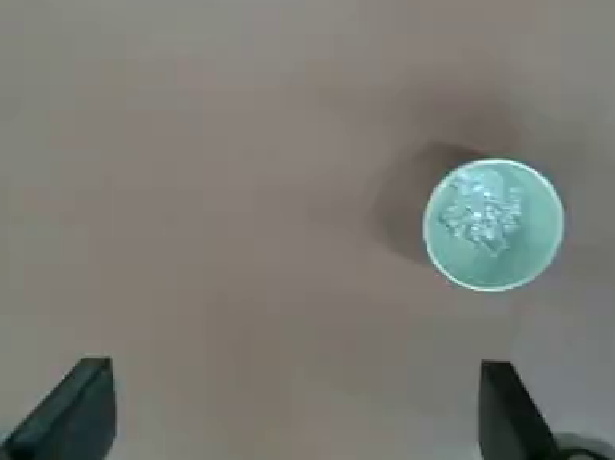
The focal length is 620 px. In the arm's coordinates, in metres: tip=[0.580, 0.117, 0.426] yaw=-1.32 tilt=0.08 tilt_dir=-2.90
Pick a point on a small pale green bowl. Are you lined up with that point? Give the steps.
Small pale green bowl: at (467, 264)
Going straight down, the gripper lands at: (332, 130)
Gap right in the image ≈ 0.124 m
Gap up in the image ≈ -0.121 m
Image right, in the arm's axes = (cos(yaw), sin(yaw)) = (cos(-1.32), sin(-1.32)) = (0.248, -0.969)
Image up, in the arm's axes = (-sin(yaw), cos(yaw)) = (0.969, 0.248)
Move = gap right × image right + gap up × image up = 0.124 × (0.248, -0.969) + (-0.121) × (0.969, 0.248) = (-0.086, -0.150) m
Target = tip + move = (0.580, 0.117) + (-0.086, -0.150) = (0.494, -0.033) m
Length of the move = √((-0.086)² + (-0.150)²) = 0.173 m
Lined up (within 0.02 m)? 0.173 ≥ 0.02, so no
